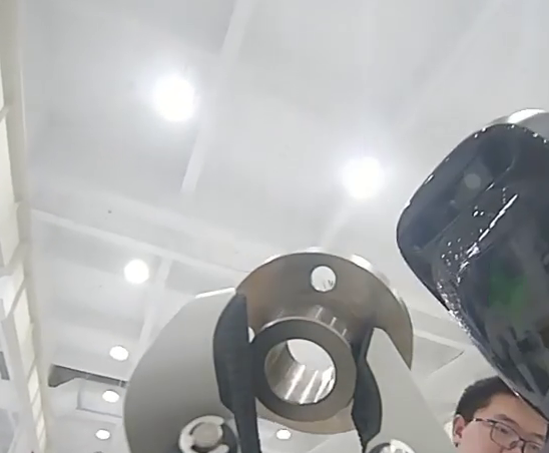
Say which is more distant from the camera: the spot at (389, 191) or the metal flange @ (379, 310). The spot at (389, 191) lies farther out.
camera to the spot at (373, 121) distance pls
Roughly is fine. 19 ft, roughly.
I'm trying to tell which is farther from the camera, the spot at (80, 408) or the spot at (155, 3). The spot at (80, 408) is further away.
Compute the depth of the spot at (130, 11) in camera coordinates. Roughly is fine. I'd say 17 ft.
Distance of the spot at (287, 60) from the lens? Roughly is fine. Maybe 18 ft.
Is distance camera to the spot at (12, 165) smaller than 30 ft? yes
